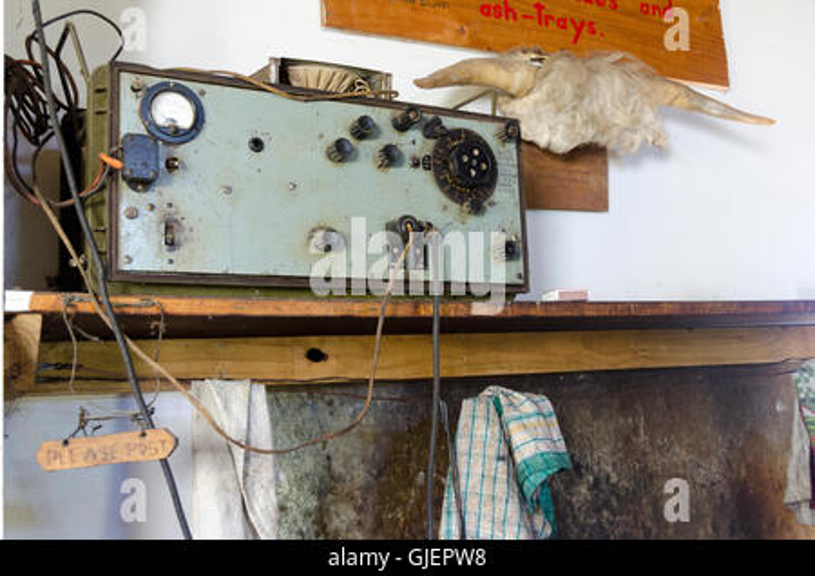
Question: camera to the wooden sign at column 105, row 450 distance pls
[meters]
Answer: 1.41 meters

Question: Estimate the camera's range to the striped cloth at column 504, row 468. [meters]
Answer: 1.75 meters

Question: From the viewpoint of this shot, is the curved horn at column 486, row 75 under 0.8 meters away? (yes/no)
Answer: No

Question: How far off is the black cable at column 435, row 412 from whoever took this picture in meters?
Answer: 1.52 meters

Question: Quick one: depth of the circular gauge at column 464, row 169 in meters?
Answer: 1.61 meters

